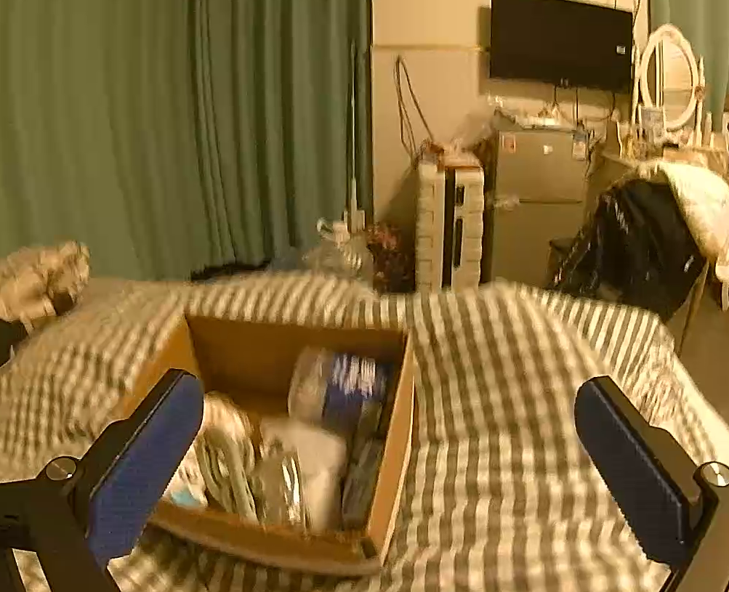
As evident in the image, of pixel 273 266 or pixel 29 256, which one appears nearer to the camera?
pixel 29 256

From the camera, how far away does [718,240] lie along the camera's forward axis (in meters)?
0.857

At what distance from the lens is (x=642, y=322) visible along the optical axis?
0.532m

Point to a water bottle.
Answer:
(343, 387)

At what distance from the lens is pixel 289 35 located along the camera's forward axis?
189.1cm

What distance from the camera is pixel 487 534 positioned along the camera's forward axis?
278 mm

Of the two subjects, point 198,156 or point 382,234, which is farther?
point 198,156

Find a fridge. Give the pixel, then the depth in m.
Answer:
[536, 194], 1.716 m

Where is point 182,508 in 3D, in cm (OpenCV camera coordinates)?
(-12.6, 14.9, 26.7)

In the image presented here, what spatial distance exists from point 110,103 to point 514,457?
1.706 metres

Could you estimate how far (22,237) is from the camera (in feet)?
3.365

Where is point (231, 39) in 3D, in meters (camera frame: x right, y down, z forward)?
(-0.694, -1.269, 1.923)

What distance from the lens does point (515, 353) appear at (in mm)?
406

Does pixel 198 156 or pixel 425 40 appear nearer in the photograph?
pixel 425 40

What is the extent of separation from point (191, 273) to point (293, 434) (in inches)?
79.00

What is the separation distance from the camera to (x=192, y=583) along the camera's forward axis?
0.956 feet

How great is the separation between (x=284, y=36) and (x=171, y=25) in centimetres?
57.6

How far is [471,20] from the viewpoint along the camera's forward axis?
1.761 m

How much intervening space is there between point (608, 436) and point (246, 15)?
2.367m

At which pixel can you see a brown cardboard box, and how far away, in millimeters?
[259,352], 424 millimeters
